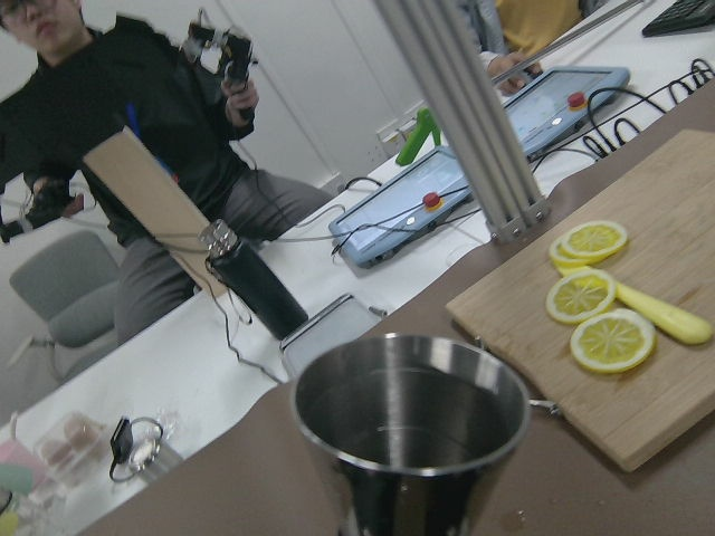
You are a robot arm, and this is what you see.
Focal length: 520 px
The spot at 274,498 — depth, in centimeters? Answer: 47.6
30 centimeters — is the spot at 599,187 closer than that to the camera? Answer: no
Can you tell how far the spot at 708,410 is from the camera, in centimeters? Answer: 33.3
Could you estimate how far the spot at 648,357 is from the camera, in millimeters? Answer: 370
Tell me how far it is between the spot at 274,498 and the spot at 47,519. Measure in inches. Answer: 14.5
